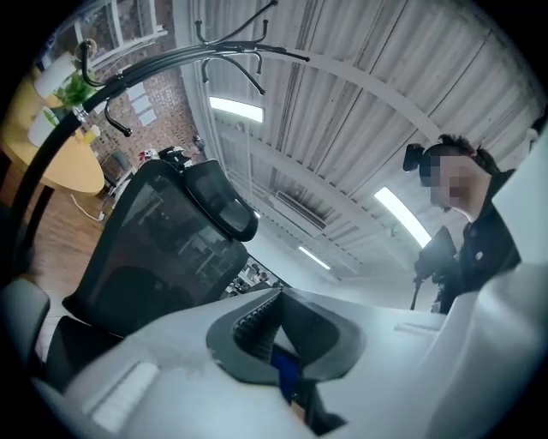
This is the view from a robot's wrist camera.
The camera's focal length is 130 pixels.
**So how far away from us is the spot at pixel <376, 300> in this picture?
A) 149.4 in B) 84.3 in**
B

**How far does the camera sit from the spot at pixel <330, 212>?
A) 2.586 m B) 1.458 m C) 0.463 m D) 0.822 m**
A

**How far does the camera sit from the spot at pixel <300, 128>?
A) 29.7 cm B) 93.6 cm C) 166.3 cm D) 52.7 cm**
C

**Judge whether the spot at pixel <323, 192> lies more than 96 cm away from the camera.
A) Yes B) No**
A

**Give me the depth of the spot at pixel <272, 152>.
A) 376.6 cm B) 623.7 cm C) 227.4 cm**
C

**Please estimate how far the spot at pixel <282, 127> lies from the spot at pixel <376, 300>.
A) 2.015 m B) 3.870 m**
B

